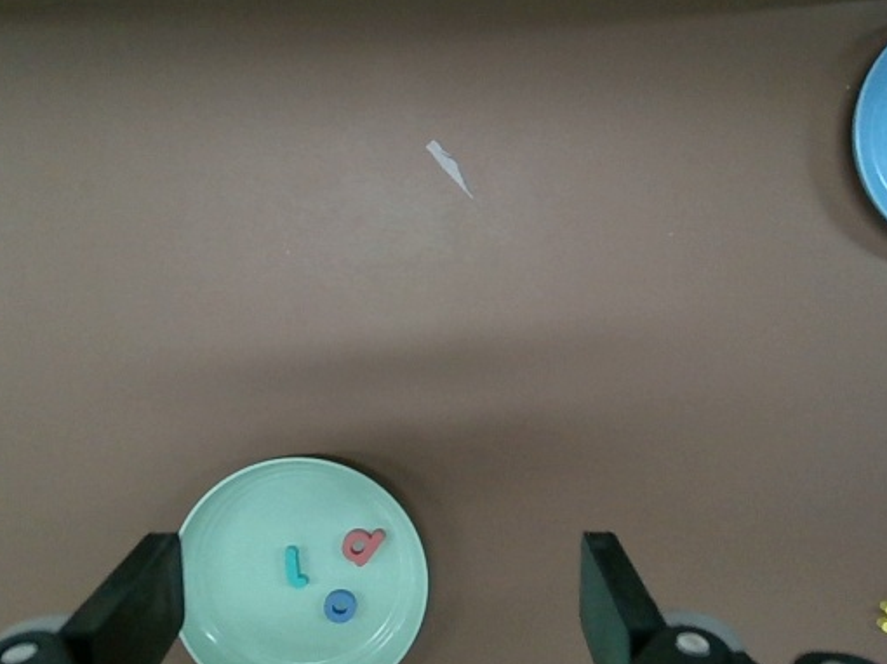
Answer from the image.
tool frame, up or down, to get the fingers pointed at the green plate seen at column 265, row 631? down
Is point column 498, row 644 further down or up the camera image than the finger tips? down
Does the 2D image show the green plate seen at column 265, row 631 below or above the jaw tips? below
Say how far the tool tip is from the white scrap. 40.9 centimeters
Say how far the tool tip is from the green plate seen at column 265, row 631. 43.7 centimeters
